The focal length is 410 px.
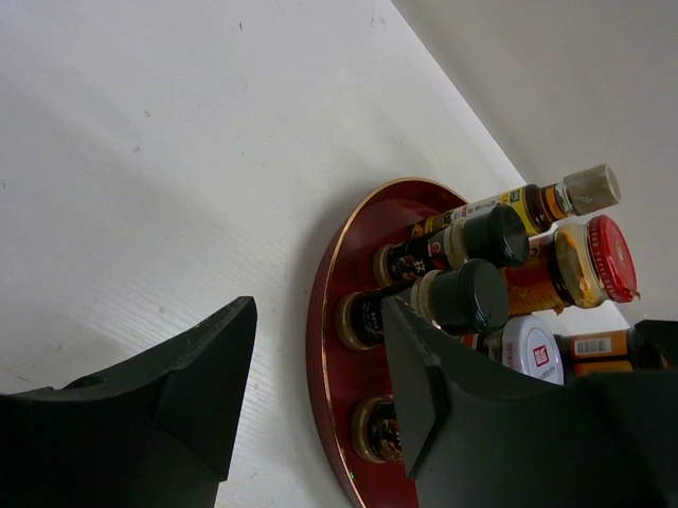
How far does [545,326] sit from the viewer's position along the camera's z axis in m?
0.272

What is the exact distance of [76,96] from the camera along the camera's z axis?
205 mm

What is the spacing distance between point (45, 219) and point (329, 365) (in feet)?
0.572

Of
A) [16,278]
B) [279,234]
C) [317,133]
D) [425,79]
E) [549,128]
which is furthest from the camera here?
[549,128]

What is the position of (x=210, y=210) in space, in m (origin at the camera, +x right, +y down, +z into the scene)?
(-0.070, -0.029, 0.240)

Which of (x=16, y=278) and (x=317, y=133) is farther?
(x=317, y=133)

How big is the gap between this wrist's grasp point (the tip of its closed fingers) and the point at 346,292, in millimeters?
143

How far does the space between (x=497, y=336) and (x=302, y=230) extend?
0.143 m

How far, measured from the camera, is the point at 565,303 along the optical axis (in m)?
0.306

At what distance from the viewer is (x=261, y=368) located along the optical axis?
0.774ft

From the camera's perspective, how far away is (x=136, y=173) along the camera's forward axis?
0.708 ft

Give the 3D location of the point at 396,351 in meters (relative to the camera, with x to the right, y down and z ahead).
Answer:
(0.019, 0.027, 0.120)

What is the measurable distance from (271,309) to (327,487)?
112 mm

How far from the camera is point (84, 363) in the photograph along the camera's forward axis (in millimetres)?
179

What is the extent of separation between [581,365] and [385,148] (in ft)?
0.783

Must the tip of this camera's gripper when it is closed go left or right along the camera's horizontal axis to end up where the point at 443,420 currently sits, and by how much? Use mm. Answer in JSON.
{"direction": "right", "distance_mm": 24}

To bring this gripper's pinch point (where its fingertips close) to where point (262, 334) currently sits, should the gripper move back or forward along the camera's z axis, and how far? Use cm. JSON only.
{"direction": "forward", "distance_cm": 9.2}

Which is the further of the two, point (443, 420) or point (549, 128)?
point (549, 128)

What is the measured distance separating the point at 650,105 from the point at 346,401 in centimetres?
50.0

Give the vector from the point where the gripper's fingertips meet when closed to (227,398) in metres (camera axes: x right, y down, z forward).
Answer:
(-0.024, 0.022, -0.035)

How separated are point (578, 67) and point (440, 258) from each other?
14.49 inches

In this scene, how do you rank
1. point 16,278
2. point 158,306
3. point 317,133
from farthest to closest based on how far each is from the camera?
point 317,133
point 158,306
point 16,278

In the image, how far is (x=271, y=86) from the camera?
11.75 inches

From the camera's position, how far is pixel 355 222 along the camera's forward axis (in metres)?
0.311

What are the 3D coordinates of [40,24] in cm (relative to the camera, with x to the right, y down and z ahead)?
(-14.4, -11.6, 20.2)

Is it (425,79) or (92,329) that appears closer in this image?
(92,329)

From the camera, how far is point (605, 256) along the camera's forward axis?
10.89 inches
